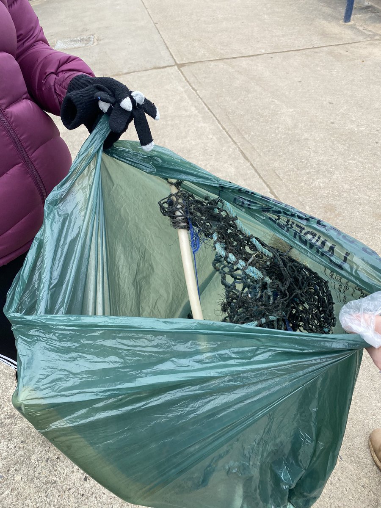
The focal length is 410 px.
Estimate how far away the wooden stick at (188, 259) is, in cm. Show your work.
Edges: (173, 183), (197, 320)
Physical size ≈ 31.5 cm
Apparent size = √((197 - 173)² + (320 - 183)²) = 139 px
Distance from the camera = focal length · physical size / apparent size = 410 · 31.5 / 139 = 92.9 cm
